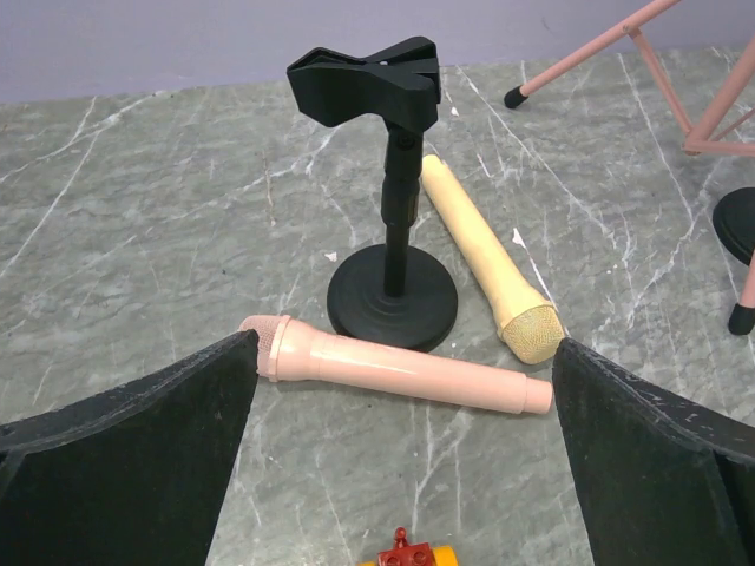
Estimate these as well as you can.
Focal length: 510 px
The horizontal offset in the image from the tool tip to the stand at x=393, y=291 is 2.1 centimetres left.
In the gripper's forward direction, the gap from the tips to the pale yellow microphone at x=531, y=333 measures 13.8 centimetres.
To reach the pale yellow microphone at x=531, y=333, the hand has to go right.
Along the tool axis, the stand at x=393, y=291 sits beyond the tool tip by 17.8 centimetres.
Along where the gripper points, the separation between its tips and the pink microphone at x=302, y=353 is 10.8 centimetres.
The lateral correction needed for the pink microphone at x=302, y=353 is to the left.
